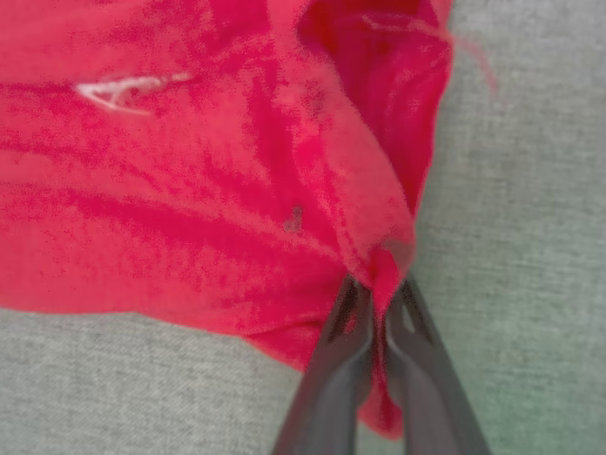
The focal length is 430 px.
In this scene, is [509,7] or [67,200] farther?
[67,200]

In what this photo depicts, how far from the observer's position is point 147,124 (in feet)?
0.356

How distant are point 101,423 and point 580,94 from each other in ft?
0.467

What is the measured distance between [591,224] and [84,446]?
0.139 m

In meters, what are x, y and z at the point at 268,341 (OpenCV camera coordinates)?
(-0.008, 0.027, 0.103)

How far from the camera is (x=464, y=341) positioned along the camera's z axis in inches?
3.74

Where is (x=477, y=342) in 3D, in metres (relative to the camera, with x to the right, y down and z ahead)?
(0.041, 0.027, 0.094)

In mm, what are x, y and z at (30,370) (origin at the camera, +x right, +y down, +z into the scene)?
(-70, 37, 119)

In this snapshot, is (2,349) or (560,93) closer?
(560,93)

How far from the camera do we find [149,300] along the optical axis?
109 millimetres

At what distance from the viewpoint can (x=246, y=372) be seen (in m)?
0.107

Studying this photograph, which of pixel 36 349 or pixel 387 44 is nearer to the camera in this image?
pixel 387 44

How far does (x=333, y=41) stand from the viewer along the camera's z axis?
97mm

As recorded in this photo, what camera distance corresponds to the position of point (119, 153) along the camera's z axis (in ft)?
0.362

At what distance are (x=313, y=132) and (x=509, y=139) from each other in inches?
1.76

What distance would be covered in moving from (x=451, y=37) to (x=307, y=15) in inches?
1.28

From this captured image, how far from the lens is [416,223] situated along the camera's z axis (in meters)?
0.097

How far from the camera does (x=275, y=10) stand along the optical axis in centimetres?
9.9

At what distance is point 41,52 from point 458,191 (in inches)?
4.02

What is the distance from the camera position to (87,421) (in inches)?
4.59

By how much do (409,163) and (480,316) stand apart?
0.039 metres
